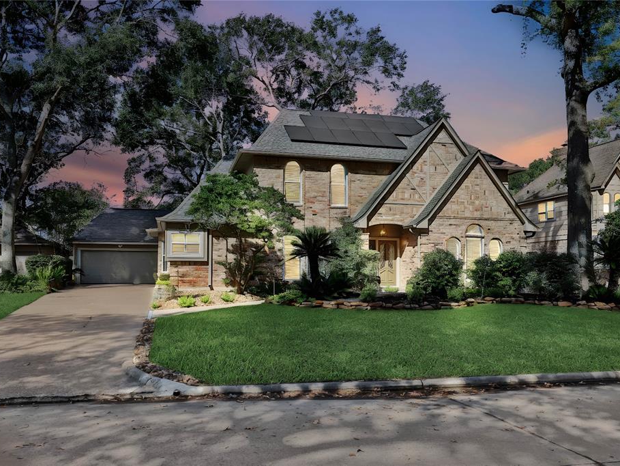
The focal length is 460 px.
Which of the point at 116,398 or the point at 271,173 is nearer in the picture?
the point at 116,398

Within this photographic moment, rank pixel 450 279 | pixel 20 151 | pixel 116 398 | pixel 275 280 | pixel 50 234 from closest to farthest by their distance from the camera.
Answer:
pixel 116 398 → pixel 450 279 → pixel 275 280 → pixel 20 151 → pixel 50 234

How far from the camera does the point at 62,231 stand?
3668 centimetres

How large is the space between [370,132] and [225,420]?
19.6m

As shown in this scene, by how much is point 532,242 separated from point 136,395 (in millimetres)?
30081

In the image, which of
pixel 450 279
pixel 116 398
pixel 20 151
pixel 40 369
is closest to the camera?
pixel 116 398

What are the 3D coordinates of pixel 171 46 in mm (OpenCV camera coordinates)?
(-8717, -11757, 29327)

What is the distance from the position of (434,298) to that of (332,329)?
6.47m

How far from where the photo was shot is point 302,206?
20461mm

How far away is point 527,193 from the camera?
3226 centimetres

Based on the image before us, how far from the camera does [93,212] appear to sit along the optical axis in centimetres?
5021

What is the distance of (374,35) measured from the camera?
1376 inches

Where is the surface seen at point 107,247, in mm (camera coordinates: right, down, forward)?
(-12948, 936, 29832)

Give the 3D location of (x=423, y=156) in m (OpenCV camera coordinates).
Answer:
(5.09, -3.43, 20.59)

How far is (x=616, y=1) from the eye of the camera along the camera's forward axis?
56.0ft

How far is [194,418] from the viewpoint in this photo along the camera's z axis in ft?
17.4

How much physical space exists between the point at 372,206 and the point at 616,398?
13.8m

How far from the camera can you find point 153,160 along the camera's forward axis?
36.6m

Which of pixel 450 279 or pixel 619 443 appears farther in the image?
pixel 450 279

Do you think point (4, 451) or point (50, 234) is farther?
point (50, 234)

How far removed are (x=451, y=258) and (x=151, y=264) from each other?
20802 millimetres

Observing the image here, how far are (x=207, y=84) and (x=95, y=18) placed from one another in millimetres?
9042

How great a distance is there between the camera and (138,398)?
6.60 meters
